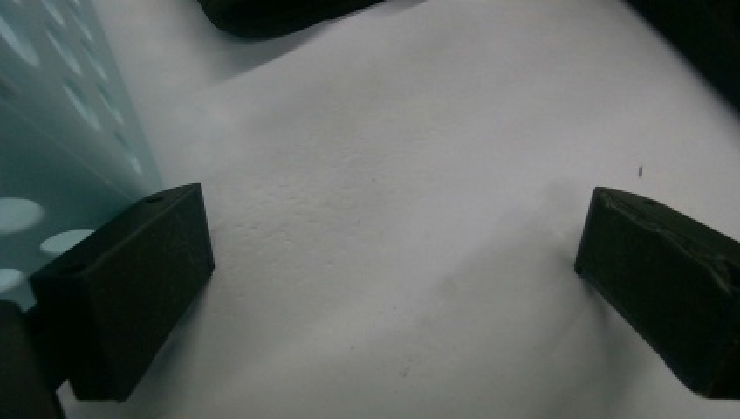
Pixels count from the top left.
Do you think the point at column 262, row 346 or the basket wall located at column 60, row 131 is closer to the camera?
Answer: basket wall located at column 60, row 131
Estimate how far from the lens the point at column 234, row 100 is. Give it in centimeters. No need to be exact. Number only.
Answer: 12
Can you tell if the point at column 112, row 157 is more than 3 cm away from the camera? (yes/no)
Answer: Yes.
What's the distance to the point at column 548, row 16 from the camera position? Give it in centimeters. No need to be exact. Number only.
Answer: 14
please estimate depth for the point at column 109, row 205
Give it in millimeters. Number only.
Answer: 67
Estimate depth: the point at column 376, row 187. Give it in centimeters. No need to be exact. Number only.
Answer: 11
